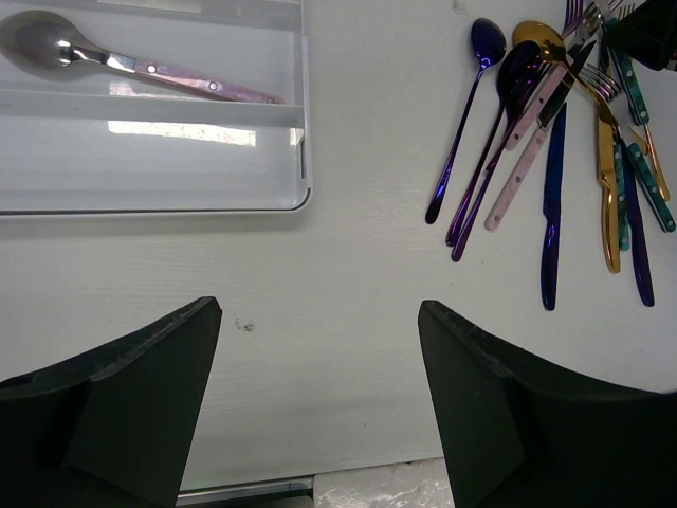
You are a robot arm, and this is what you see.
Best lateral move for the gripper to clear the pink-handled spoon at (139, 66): right.
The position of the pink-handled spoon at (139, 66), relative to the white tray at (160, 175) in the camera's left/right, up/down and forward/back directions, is 1 centimeter left, 8 centimeters up and 1 centimeter back.
